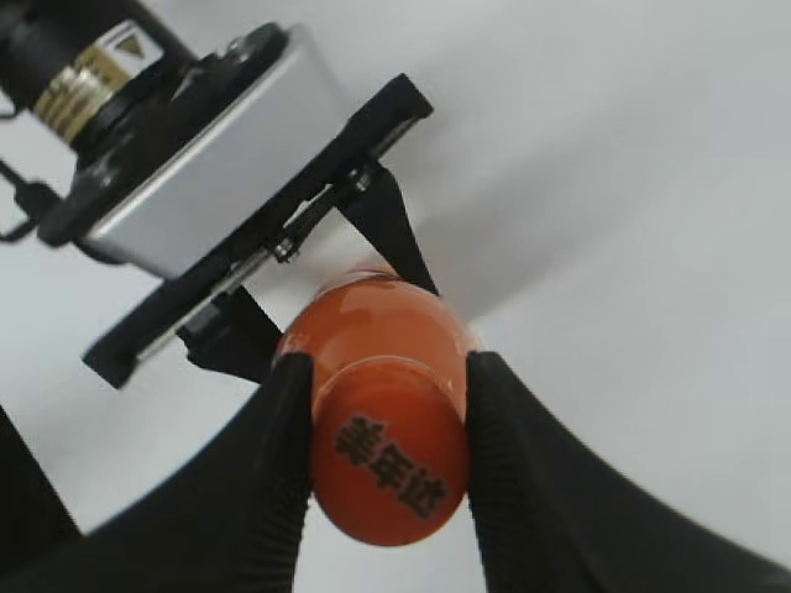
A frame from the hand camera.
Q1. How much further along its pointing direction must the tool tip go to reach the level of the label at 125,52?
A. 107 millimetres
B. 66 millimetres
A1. A

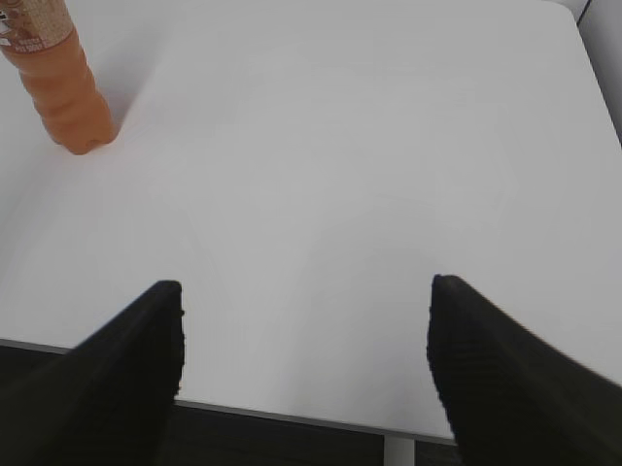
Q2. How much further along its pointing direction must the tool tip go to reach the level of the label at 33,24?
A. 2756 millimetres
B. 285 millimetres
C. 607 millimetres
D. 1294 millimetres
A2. B

